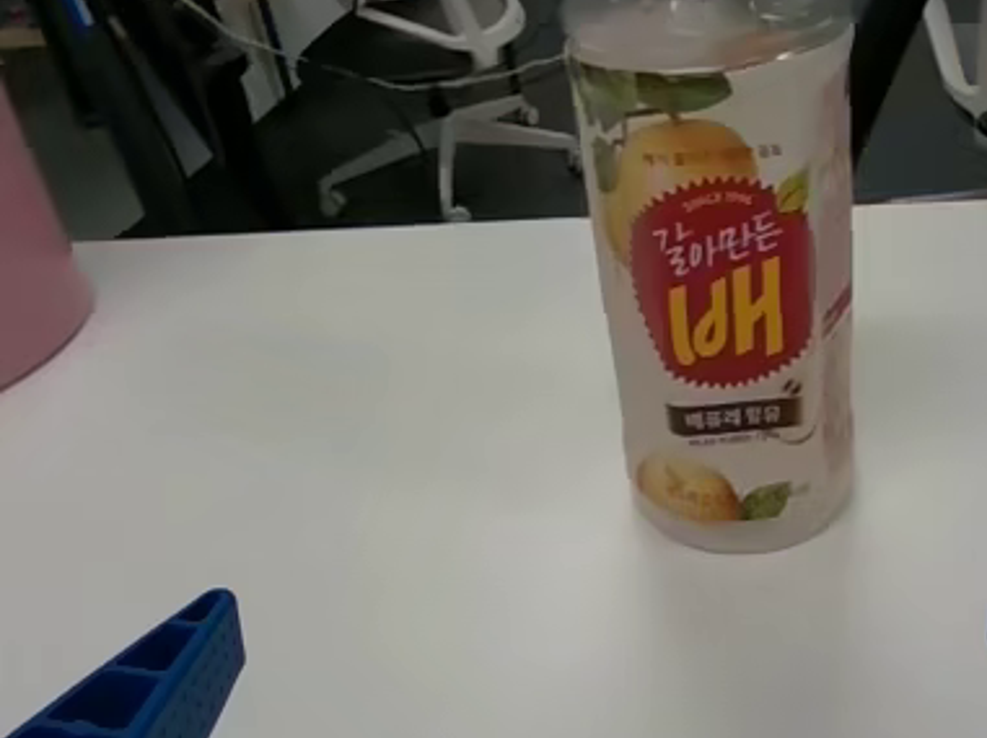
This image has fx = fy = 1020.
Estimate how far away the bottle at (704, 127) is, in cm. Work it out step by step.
Actual size ≈ 6.4 cm
Edge pixels: (580, 141), (848, 111)
Size in the image = √((848 − 580)² + (141 − 111)²) = 270 px
Depth = focal length × actual size / size in the image = 1020 × 6.4 / 270 = 24.2 cm
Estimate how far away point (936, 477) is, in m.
0.302
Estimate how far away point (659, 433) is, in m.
0.276
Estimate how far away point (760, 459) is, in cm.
27.0
